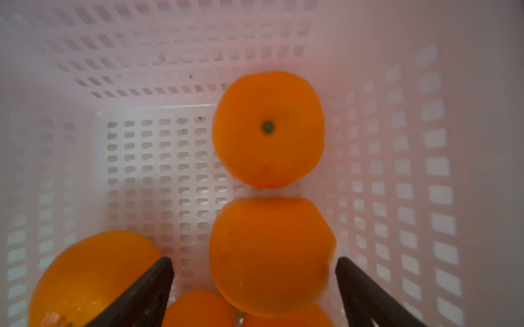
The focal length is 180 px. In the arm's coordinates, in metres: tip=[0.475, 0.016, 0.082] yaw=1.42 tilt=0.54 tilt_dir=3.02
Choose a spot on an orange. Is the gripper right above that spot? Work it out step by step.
Orange: at (268, 120)
Spot straight below the gripper: (254, 267)
Offset right in the image ≈ 0.007 m
Offset up in the image ≈ 0.073 m
Image right, in the arm's axes = (cos(yaw), sin(yaw)) = (cos(1.42), sin(1.42)) = (0.150, 0.989)
Image up, in the arm's axes = (-sin(yaw), cos(yaw)) = (-0.989, 0.150)
Move = offset right · image right + offset up · image up = 0.007 · (0.150, 0.989) + 0.073 · (-0.989, 0.150) = (-0.071, 0.018) m
Target = tip + move = (0.475, 0.016) + (-0.071, 0.018) = (0.404, 0.034) m
Length of the move = √((-0.071)² + 0.018²) = 0.073 m
Lined up (within 0.02 m)? 0.073 ≥ 0.02, so no
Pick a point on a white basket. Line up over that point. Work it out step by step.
White basket: at (117, 74)
Spot straight below the gripper: (254, 267)
Offset right in the image ≈ -0.099 m
Offset up in the image ≈ 0.111 m
Image right, in the arm's axes = (cos(yaw), sin(yaw)) = (cos(1.42), sin(1.42)) = (0.150, 0.989)
Image up, in the arm's axes = (-sin(yaw), cos(yaw)) = (-0.989, 0.150)
Move = offset right · image right + offset up · image up = -0.099 · (0.150, 0.989) + 0.111 · (-0.989, 0.150) = (-0.125, -0.081) m
Target = tip + move = (0.475, 0.016) + (-0.125, -0.081) = (0.350, -0.065) m
Length of the move = √((-0.125)² + (-0.081)²) = 0.149 m
Already lined up (within 0.02 m)? 0.149 ≥ 0.02, so no
